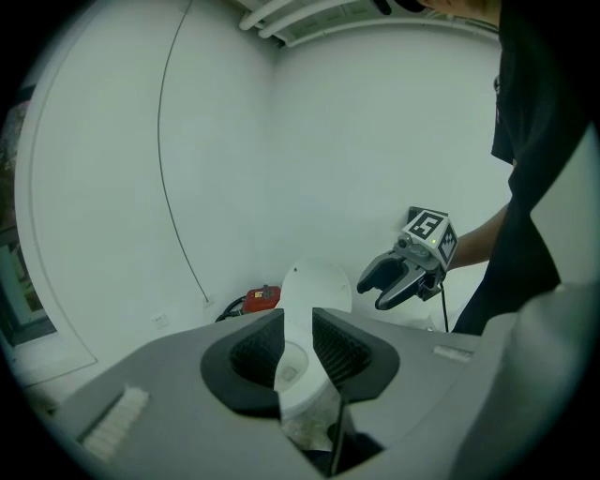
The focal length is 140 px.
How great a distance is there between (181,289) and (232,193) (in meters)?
0.697

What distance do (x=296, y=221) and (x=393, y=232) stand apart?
25.17 inches

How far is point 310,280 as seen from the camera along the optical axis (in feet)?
2.191

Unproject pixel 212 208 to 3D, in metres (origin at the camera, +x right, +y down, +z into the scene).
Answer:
(-0.545, -0.194, 0.786)

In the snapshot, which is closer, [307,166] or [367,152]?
[367,152]

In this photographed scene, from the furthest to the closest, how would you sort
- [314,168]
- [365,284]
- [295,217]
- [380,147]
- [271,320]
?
1. [295,217]
2. [314,168]
3. [380,147]
4. [365,284]
5. [271,320]

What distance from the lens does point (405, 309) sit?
70.7 cm

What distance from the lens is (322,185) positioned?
2.876 ft

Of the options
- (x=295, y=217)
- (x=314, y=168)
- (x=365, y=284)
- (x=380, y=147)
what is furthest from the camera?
(x=295, y=217)

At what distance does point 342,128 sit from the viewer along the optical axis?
72.2cm

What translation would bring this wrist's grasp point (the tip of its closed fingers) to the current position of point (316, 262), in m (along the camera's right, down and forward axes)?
(0.068, 0.056, 0.544)

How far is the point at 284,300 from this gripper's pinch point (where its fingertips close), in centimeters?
68.0

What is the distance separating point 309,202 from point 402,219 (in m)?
0.584

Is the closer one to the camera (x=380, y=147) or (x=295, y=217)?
(x=380, y=147)

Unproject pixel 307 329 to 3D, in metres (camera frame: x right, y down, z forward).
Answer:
(0.035, 0.460, 0.651)

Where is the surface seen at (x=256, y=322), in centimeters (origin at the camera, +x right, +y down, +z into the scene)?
(-3.0, 5.7, 8.6)

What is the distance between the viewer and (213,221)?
2.652ft

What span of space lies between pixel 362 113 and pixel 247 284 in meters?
1.502

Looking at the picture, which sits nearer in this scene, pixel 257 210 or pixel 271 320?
pixel 271 320

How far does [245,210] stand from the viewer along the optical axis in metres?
1.008

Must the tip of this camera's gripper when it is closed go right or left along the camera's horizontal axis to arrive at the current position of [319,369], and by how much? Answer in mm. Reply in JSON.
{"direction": "right", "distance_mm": 72}

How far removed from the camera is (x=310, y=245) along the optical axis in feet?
3.303

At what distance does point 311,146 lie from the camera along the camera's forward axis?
852 millimetres

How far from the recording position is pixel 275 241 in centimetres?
117.1

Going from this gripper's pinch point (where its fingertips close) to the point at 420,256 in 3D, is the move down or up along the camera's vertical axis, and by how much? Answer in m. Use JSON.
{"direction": "up", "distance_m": 0.025}

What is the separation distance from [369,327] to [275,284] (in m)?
1.285

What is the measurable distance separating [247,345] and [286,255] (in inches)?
42.38
